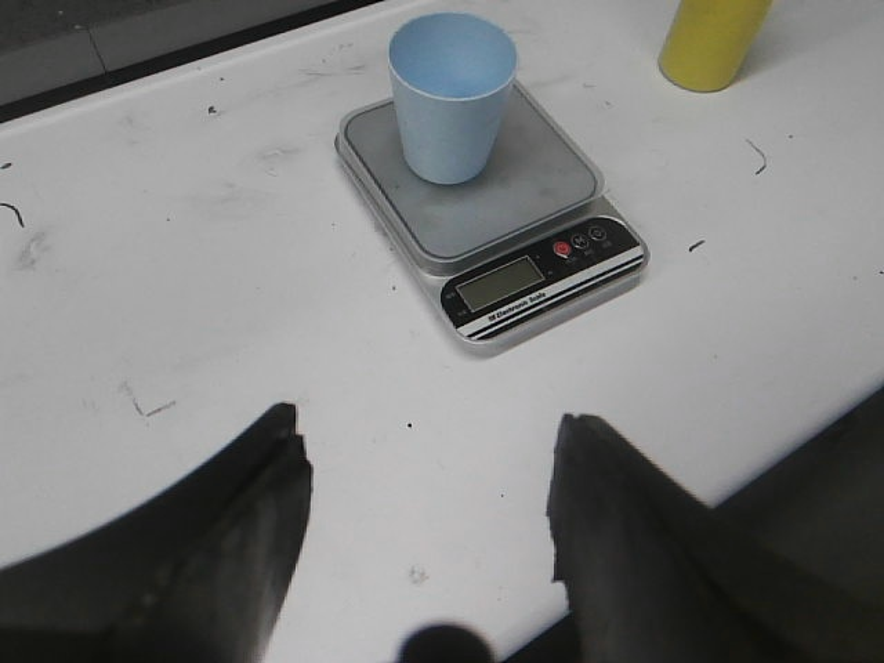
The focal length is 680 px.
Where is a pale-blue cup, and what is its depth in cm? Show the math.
Location: (452, 61)
Endpoints: (394, 103), (508, 93)
Apparent size = √((508 - 394)² + (103 - 93)²) = 114 px
True size ≈ 6.6 cm
Depth = focal length · true size / apparent size = 680 · 6.6 / 114 = 39.4 cm
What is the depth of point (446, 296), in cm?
41.9
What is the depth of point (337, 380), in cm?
40.8
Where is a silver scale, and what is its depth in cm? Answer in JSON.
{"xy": [514, 249], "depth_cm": 44.1}
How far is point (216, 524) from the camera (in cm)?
8.0
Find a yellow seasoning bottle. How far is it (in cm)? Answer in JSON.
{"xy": [710, 37], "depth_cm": 52.5}
